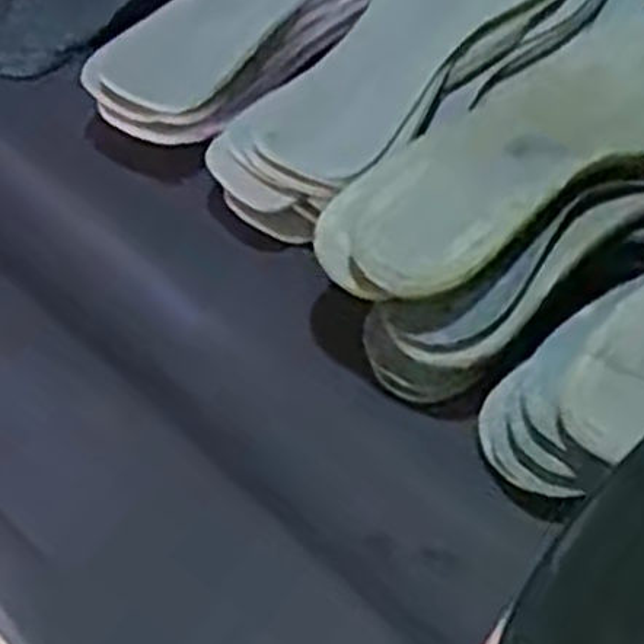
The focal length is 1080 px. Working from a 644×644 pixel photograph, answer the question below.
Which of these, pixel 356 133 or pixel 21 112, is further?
pixel 21 112

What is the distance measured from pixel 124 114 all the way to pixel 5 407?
0.490 ft

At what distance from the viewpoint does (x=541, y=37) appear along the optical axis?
53.6 centimetres

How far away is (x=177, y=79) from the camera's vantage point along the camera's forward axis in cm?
54.9

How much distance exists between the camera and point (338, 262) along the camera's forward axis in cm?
43.6

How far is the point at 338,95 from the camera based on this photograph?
50.1cm

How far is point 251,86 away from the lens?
0.533m

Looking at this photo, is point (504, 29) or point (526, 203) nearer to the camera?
point (526, 203)

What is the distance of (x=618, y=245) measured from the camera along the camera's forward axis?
0.486 metres

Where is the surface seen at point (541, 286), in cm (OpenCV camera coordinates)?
(9.0, -1.5, 44.0)

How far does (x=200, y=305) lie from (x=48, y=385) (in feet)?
0.258

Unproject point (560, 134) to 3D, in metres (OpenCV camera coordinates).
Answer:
(0.103, -0.081, 0.457)

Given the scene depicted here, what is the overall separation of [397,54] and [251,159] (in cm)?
9.4

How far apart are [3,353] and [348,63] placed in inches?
8.49

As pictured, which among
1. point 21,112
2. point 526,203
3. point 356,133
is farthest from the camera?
point 21,112

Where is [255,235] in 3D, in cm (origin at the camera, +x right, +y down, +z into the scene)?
(-3.3, -4.3, 53.5)

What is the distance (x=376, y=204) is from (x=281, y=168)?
0.068 metres

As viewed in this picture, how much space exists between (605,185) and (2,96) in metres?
0.338

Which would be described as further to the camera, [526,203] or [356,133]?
[356,133]

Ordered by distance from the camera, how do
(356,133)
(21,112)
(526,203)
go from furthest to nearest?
(21,112) > (356,133) > (526,203)

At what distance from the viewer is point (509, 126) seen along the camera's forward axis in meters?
0.467

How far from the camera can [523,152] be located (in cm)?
45.2

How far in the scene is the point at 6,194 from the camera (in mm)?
576
